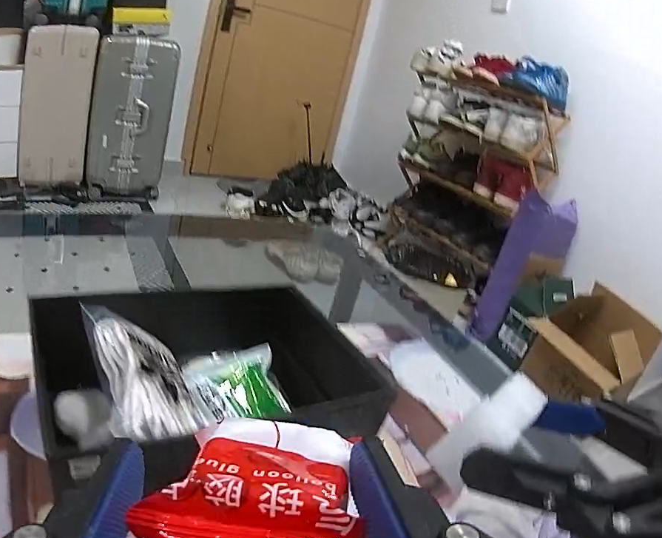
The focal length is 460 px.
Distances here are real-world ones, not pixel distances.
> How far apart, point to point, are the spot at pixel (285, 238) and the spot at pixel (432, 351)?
Around 1.0 ft.
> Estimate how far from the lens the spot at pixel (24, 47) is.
It's roughly 4.5 ft from the lens.
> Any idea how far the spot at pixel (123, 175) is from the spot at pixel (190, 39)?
2.9 ft
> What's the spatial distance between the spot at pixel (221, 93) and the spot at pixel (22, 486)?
Close to 8.1 ft.
